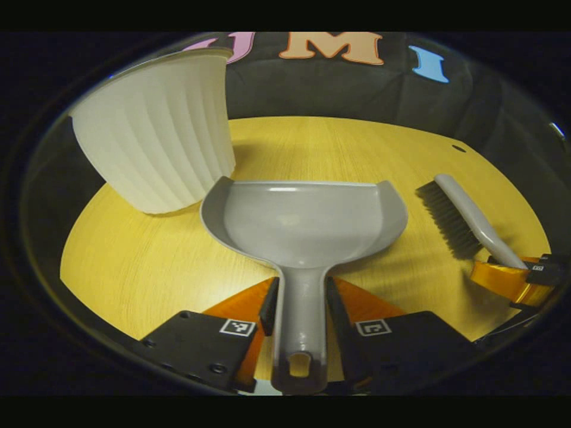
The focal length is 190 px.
1. The surface at (207, 330) is how far from the camera, in centimeters?
6.4 cm or so.
2. Give the depth of the surface at (171, 282) relative to the camera. In centimeters, please.
It's 15.3 cm away.
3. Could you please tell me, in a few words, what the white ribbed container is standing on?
The wooden table.
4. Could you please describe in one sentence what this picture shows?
A fisheye view shows a gripper holding a grey dustpan by its handle over a light wooden table, with a white bin to the left, a grey brush held by another orange-fingered gripper to the right, and colourful letters on a dark background.
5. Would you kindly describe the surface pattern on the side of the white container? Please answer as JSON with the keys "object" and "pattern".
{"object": "white container", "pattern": "slanted, curving ridges"}
